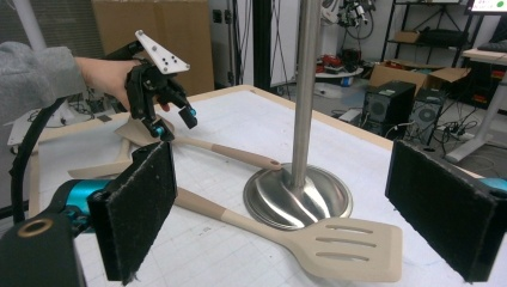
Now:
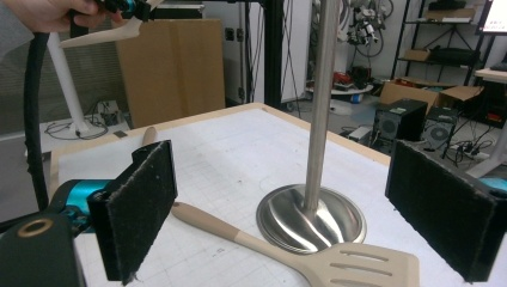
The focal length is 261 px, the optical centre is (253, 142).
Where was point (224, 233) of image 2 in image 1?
[210, 213]
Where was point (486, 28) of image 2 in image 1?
[474, 7]
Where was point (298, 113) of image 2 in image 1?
[288, 96]
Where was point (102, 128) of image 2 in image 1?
[88, 115]
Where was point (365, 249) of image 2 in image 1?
[351, 223]
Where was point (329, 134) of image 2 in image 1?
[317, 114]
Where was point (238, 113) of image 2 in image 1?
[226, 95]
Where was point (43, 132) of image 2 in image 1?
[26, 120]
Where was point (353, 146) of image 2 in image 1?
[342, 126]
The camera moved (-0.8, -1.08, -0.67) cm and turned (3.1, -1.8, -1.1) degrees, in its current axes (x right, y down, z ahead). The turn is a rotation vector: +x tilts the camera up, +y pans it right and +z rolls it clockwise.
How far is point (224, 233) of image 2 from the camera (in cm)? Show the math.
In image 1: (210, 213)
Lens distortion: small
Corrected for the turn = (210, 213) rotated by (-3.1, 1.8, 1.1) degrees = (216, 227)
Shift in x = 216 - 224 = -8 px, too small to triangulate
Depth ≈ 32.6 cm
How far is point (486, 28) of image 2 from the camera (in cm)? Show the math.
In image 1: (474, 7)
Lens distortion: small
Corrected for the turn = (474, 7) rotated by (-3.1, 1.8, 1.1) degrees = (485, 25)
Shift in y = 25 - 28 = -3 px, too small to triangulate
Depth ≈ 140.5 cm
